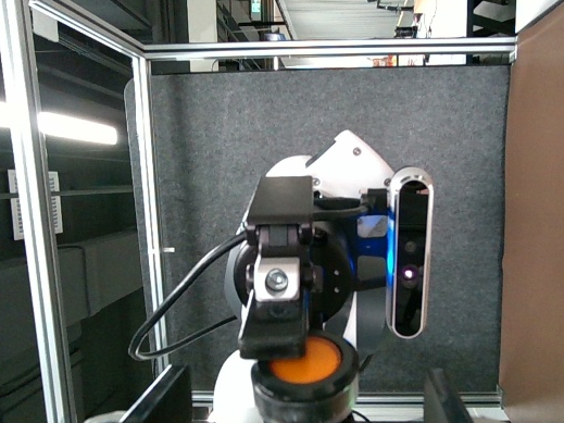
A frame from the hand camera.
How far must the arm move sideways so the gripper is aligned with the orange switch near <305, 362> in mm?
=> Left by 1 mm.
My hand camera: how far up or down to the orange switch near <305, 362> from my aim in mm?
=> Up by 12 mm.
